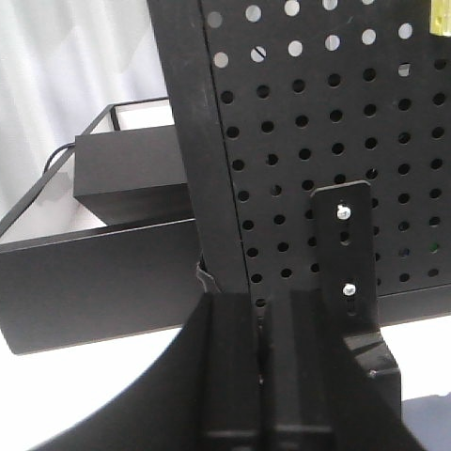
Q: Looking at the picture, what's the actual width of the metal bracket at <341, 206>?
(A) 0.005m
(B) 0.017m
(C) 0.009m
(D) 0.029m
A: D
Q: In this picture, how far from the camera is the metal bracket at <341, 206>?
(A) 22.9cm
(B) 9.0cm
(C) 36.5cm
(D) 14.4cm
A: A
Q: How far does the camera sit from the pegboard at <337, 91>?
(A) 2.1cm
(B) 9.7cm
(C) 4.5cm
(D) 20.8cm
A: D
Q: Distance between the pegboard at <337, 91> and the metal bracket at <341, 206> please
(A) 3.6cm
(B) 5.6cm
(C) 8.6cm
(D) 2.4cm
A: B
